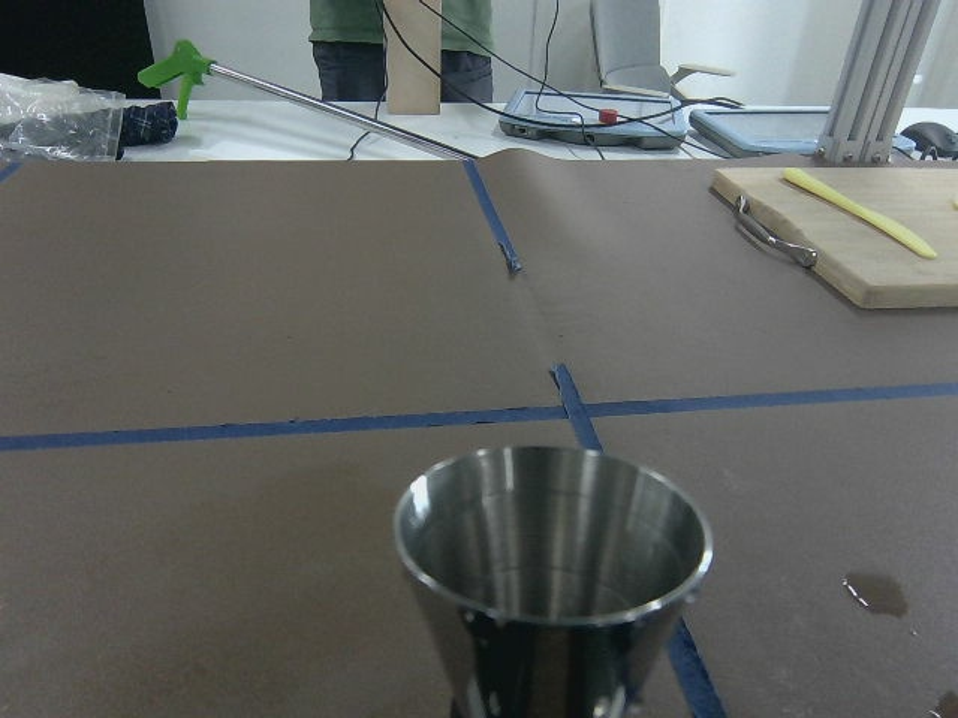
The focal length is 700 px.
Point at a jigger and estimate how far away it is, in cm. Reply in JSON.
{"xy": [557, 561], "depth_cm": 21.9}
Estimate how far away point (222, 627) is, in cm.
23.4
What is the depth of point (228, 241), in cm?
49.3
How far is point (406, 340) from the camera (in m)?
0.393
